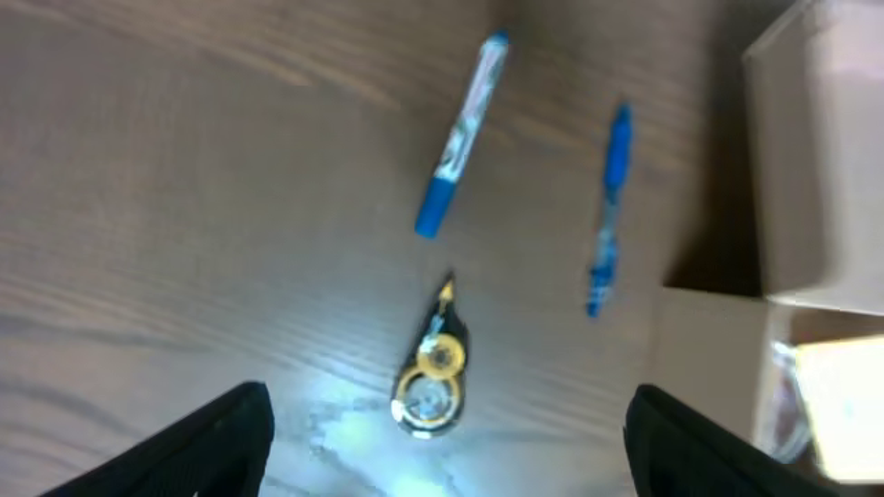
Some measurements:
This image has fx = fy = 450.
<question>Tell me how much farther the gripper must advance to line up with the blue cap @ [437, 206]. I need it in centimetres.</question>
<answer>19.7</answer>
